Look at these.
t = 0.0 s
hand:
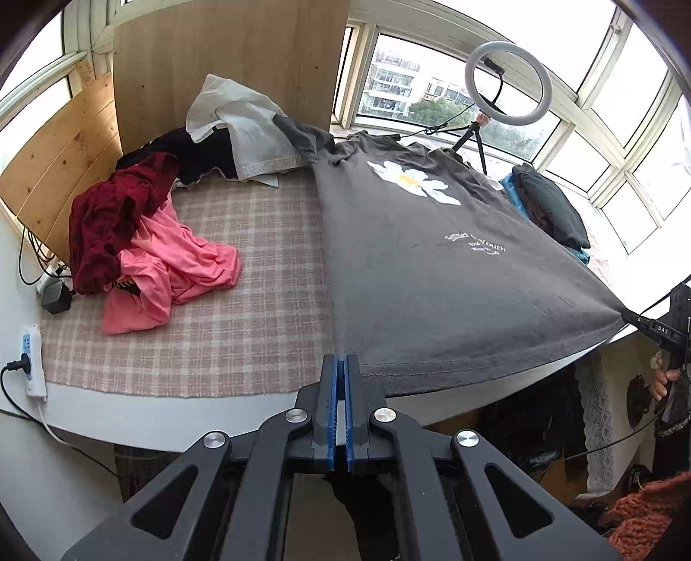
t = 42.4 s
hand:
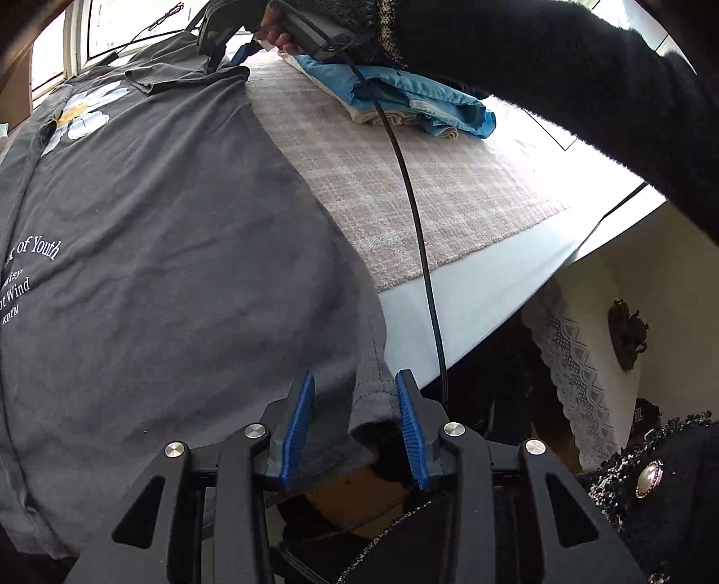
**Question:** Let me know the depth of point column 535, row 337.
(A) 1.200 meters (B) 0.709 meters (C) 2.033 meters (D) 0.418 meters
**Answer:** B

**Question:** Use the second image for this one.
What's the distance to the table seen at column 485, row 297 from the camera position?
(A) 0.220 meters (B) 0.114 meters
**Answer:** A

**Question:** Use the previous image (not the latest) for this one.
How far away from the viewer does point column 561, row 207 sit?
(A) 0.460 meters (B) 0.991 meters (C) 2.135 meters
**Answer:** A

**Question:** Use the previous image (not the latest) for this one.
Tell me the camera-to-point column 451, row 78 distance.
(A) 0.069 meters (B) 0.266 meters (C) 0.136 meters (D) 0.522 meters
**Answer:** D

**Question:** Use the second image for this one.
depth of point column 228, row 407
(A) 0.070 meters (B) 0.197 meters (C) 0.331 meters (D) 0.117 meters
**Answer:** D

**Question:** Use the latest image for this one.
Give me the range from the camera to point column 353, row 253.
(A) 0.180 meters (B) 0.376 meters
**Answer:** A

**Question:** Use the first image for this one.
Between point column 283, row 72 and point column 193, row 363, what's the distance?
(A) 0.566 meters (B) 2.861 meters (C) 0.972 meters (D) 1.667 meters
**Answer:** A

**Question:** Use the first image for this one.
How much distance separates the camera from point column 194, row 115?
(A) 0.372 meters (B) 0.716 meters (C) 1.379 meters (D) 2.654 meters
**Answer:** A

